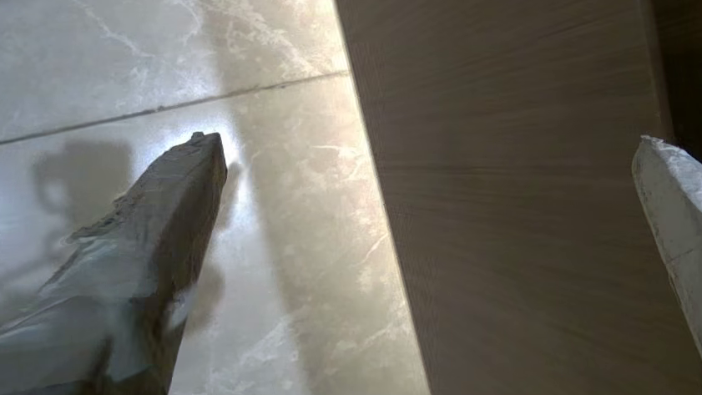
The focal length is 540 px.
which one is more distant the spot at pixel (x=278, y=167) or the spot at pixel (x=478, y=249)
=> the spot at pixel (x=278, y=167)
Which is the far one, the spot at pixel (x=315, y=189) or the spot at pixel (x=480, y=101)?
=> the spot at pixel (x=315, y=189)
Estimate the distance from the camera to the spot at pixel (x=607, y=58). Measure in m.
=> 0.181 meters
